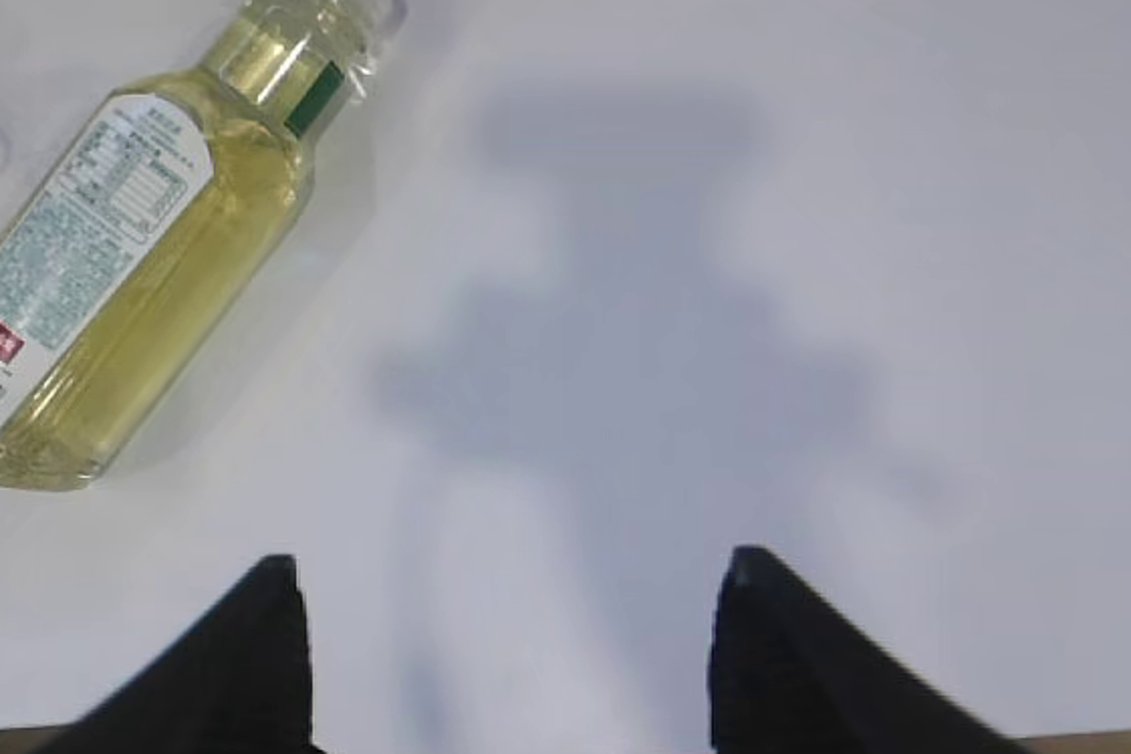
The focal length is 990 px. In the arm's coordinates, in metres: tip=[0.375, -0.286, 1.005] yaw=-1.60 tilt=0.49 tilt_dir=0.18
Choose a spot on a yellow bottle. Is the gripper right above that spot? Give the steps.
Yellow bottle: pixel (55, 349)
Where the gripper would land: (566, 479)
Error right in the image ~ -0.154 m
Error up in the image ~ 0.045 m
Image right, in the arm's axes = (cos(yaw), sin(yaw)) = (cos(-1.60), sin(-1.60)) = (-0.029, -1.000)
Image up, in the arm's axes = (-sin(yaw), cos(yaw)) = (1.000, -0.029)
Move = error right * image right + error up * image up = -0.154 * (-0.029, -1.000) + 0.045 * (1.000, -0.029) = (0.049, 0.153) m
Target = tip + move = (0.375, -0.286) + (0.049, 0.153) = (0.424, -0.133) m
Distance to move = sqrt(0.049**2 + 0.153**2) = 0.161 m
Lined up (within 0.02 m)? 0.161 >= 0.02, so no
